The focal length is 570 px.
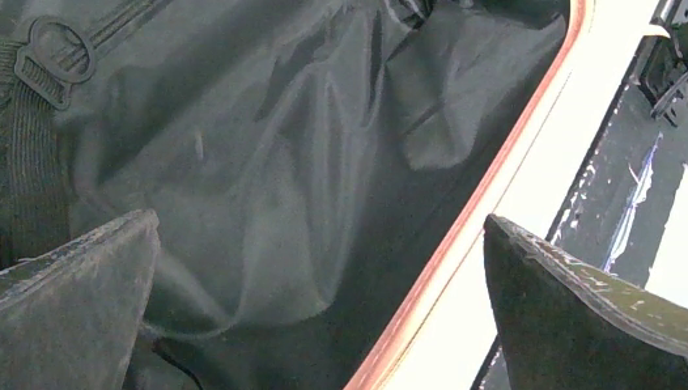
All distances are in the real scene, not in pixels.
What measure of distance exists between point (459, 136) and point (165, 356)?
202 mm

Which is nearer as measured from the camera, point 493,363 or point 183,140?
point 183,140

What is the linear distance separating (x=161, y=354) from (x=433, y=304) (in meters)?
0.128

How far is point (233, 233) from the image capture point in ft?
1.022

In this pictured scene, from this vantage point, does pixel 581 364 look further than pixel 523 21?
No

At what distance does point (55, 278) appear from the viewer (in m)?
0.097

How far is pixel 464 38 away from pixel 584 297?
0.306 m

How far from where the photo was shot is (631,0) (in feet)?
2.012

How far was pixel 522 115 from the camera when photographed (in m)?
0.323

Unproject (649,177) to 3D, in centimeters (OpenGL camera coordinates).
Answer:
(30.5, 1.8, -56.1)

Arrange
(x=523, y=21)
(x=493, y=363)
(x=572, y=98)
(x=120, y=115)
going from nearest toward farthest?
1. (x=120, y=115)
2. (x=523, y=21)
3. (x=493, y=363)
4. (x=572, y=98)

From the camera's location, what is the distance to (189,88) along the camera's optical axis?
0.315 meters

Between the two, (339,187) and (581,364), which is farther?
(339,187)

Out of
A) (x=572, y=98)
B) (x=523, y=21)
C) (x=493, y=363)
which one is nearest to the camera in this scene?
(x=523, y=21)

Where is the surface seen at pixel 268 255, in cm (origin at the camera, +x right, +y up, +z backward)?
(-4.2, -3.3, -31.6)

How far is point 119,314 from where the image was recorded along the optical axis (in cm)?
12.6

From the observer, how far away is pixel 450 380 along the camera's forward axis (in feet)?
1.314

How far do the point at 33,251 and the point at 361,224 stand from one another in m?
0.171

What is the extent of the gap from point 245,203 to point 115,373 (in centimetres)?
19.6

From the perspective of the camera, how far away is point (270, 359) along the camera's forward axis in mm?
273

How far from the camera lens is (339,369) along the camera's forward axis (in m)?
0.250

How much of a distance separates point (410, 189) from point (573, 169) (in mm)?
246

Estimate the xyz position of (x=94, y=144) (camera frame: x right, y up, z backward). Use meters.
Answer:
(-0.128, 0.026, -0.287)
